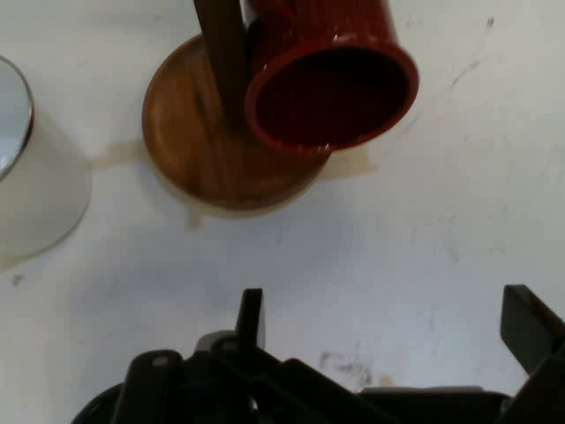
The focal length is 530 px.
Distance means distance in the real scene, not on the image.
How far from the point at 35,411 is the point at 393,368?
0.745ft

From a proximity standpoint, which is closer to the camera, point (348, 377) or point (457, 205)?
point (348, 377)

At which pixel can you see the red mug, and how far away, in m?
(331,88), 0.364 m

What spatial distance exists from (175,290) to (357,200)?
0.14 m

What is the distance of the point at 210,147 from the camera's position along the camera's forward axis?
387mm

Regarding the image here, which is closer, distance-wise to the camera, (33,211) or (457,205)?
(33,211)

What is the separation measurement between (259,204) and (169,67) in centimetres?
13.1

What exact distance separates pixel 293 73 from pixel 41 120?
16.5cm

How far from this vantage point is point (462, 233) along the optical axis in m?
0.36

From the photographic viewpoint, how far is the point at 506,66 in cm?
40.3

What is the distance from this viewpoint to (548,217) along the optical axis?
1.182ft

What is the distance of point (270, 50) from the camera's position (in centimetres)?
28.1

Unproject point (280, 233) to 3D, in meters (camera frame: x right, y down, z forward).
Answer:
(-0.002, 0.015, 0.371)

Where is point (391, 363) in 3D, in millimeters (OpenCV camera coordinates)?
(68, 95, 335)

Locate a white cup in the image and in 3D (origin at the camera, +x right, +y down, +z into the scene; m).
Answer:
(26, 177), at (-0.140, -0.019, 0.296)

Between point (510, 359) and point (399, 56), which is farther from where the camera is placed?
point (510, 359)

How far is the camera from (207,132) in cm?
39.2

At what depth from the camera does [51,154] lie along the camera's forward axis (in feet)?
1.04

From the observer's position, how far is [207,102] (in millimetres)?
400
